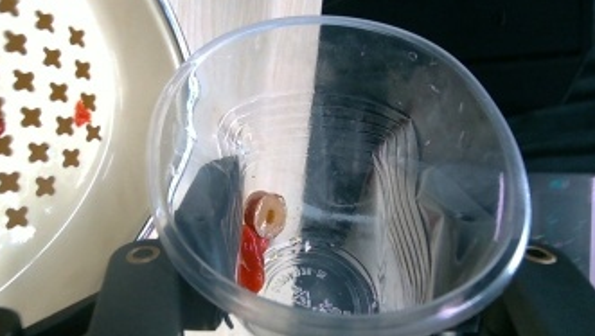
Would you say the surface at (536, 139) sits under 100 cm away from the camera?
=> nope
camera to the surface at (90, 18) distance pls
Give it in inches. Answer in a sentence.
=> The estimated depth of the surface at (90, 18) from the camera is 5.2 in.
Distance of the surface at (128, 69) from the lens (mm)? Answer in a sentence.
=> The z-distance from the camera to the surface at (128, 69) is 142 mm.
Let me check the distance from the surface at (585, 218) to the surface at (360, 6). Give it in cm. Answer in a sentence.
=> The estimated distance from the surface at (360, 6) to the surface at (585, 218) is 121.5 cm.
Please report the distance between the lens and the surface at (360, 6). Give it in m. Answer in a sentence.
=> The surface at (360, 6) has a depth from the camera of 1.642 m.
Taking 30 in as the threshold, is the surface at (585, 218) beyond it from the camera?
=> yep
